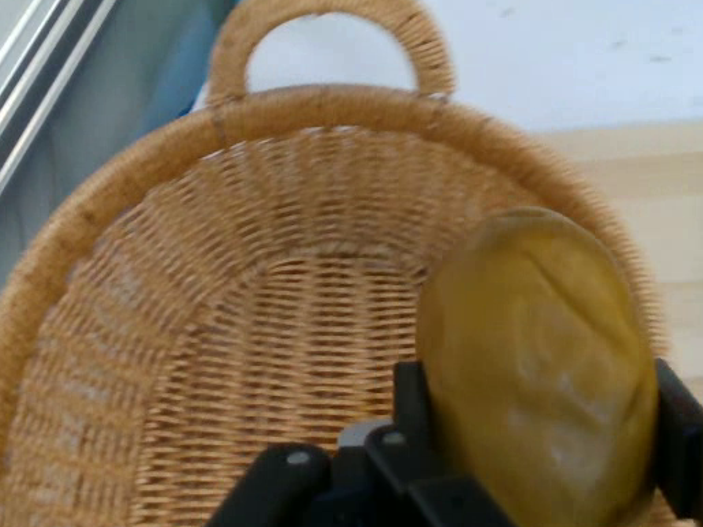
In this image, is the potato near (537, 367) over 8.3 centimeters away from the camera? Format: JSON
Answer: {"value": true}
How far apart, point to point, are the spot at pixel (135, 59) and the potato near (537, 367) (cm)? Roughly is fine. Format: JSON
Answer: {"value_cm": 65}
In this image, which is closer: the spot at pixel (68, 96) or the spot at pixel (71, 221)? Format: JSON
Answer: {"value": "spot at pixel (71, 221)"}
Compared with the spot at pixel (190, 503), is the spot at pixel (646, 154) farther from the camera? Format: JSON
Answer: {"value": true}
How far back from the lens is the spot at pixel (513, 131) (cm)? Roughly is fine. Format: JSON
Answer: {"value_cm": 35}
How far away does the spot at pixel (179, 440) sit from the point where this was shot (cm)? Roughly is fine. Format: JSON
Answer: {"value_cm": 37}
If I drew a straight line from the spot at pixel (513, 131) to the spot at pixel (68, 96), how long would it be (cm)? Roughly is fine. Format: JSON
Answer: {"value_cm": 42}
